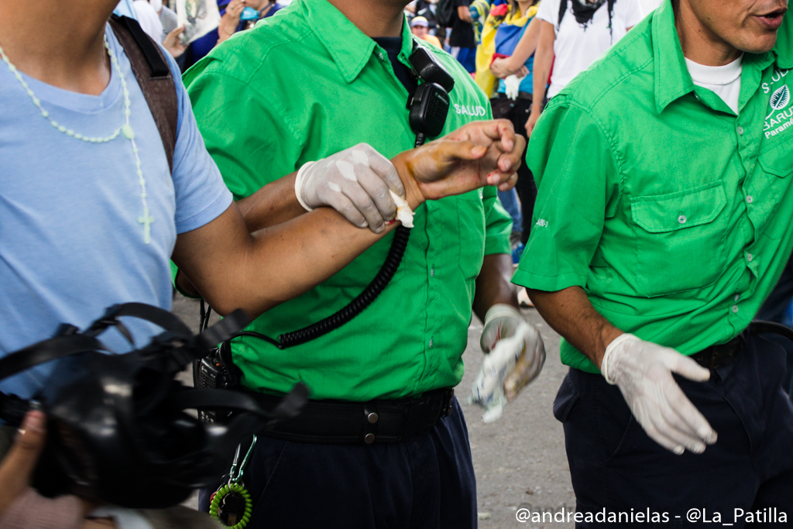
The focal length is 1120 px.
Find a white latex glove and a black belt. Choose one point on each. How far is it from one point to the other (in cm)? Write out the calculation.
White latex glove: pixel (659, 392), depth ≈ 149.7 cm
Black belt: pixel (360, 419), depth ≈ 149.9 cm
Difference across the image ≈ 40.2 cm
Depth difference = 149.9 - 149.7 = 0.2 cm
Total distance = sqrt(difference across the image^2 + depth difference^2) = sqrt(40.2^2 + 0.2^2) = 40.2 cm
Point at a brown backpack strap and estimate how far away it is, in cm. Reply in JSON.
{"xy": [152, 78], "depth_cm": 121.4}
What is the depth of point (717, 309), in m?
1.73
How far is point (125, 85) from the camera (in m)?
1.18
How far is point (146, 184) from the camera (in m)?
1.17
